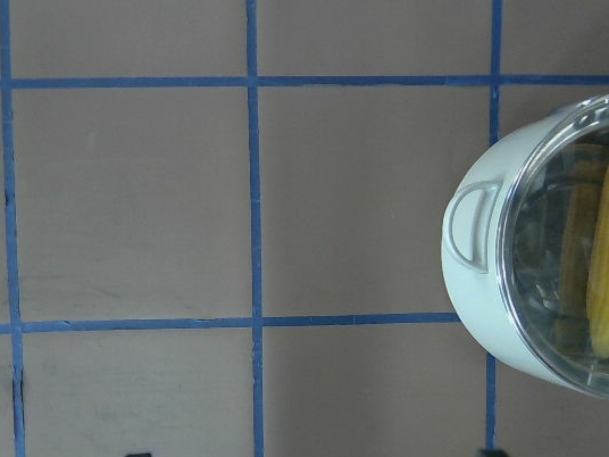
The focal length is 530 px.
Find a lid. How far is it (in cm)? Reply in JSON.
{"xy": [562, 256], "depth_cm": 50.1}
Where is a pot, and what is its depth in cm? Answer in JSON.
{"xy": [534, 252], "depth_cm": 50.1}
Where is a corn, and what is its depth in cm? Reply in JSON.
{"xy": [608, 284], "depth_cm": 45.6}
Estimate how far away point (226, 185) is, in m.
0.524
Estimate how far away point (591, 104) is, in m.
0.398
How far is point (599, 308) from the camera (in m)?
0.463
